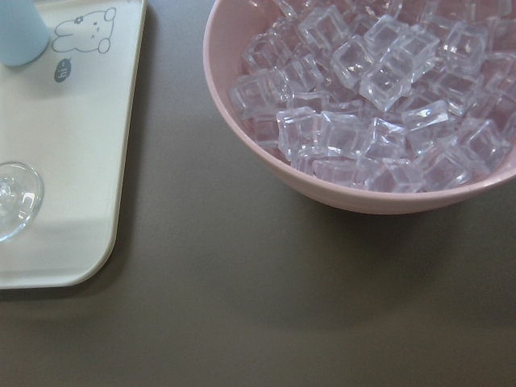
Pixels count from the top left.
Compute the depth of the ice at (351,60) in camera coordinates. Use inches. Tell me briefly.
The depth of the ice at (351,60) is 9.5 inches.
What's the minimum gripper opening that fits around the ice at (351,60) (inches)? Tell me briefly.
The breadth of the ice at (351,60) is about 1.0 inches.
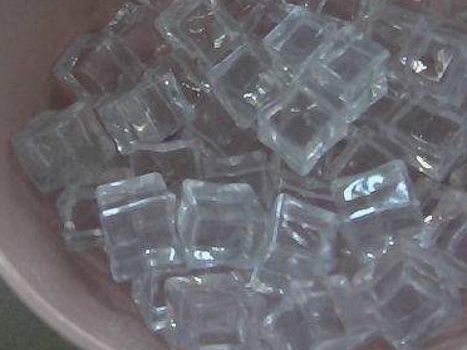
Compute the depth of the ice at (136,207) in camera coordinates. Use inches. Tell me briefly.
The depth of the ice at (136,207) is 7.3 inches.
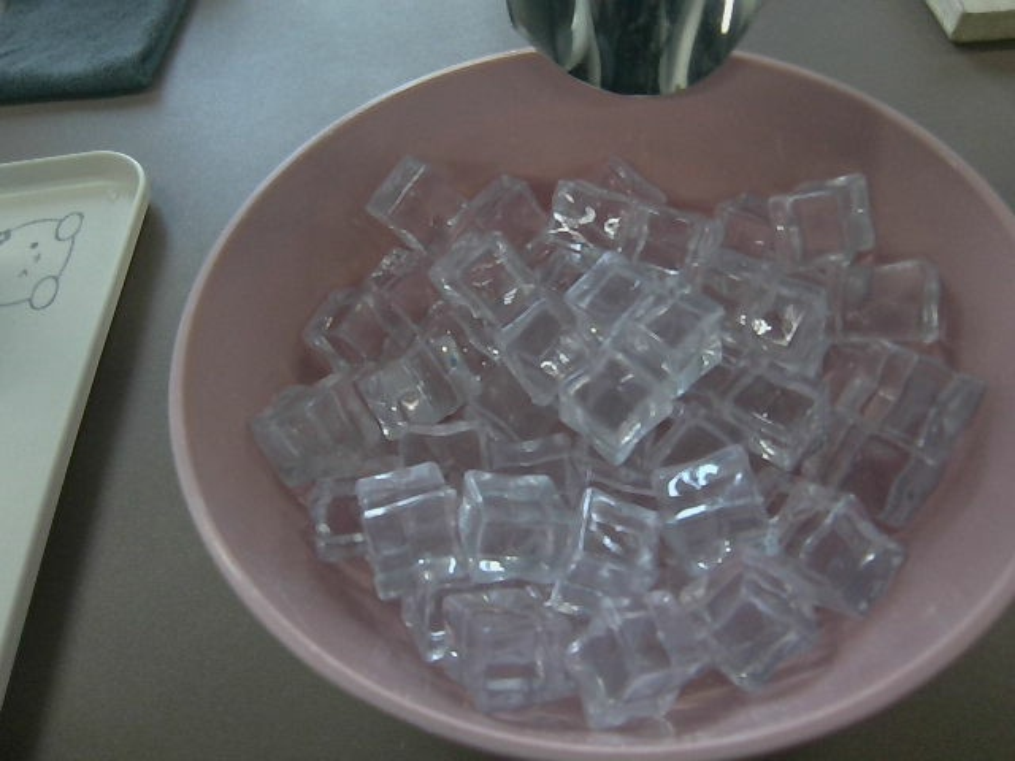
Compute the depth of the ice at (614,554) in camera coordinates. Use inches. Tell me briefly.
The depth of the ice at (614,554) is 7.0 inches.
